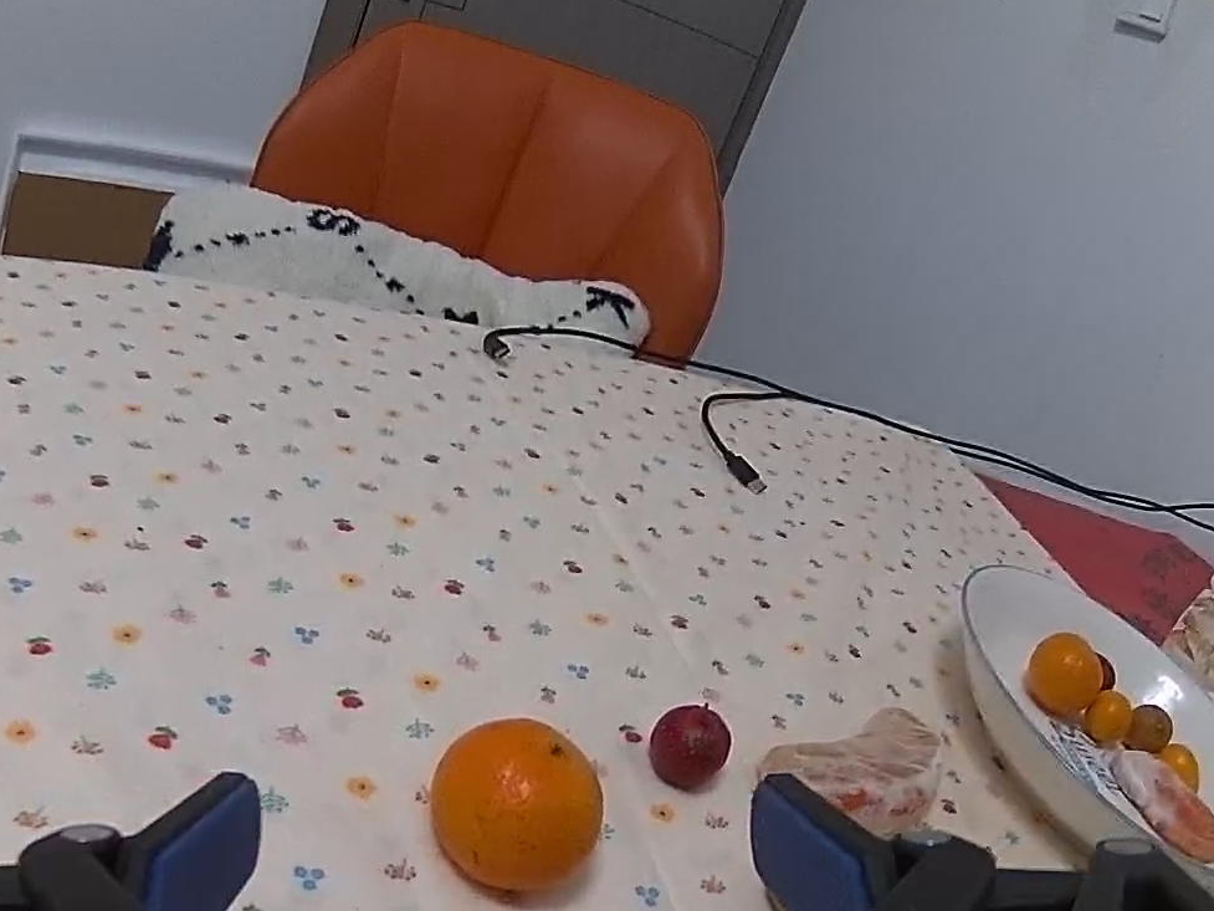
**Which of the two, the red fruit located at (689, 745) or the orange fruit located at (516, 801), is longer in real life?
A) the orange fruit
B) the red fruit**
A

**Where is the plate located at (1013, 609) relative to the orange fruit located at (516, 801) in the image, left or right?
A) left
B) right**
B

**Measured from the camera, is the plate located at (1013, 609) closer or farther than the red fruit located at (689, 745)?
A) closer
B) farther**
B

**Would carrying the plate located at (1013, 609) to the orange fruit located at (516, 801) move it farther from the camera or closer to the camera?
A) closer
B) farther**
A

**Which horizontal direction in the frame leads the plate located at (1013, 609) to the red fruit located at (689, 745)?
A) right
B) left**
B

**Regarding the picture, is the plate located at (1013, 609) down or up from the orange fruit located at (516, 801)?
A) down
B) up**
B

